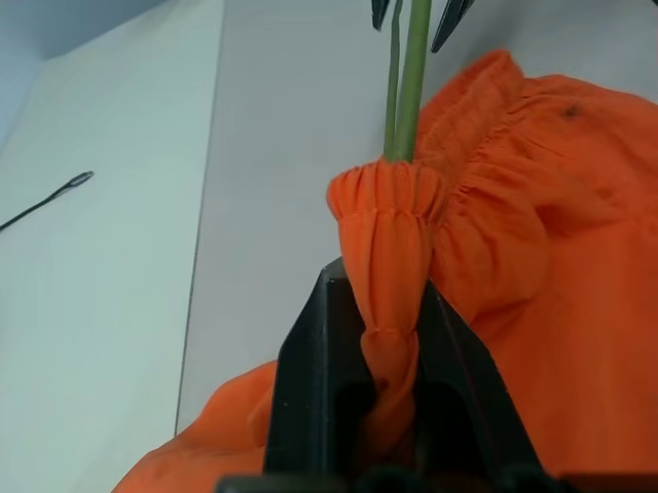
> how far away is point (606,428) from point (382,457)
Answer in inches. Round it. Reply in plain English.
Close to 6 inches.
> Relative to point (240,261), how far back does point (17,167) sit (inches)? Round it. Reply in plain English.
I'd say 9 inches.
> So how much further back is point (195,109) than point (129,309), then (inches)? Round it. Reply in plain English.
Approximately 4 inches.
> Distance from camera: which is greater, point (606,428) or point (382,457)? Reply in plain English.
That's point (606,428).
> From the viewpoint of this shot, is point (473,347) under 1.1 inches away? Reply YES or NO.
NO.
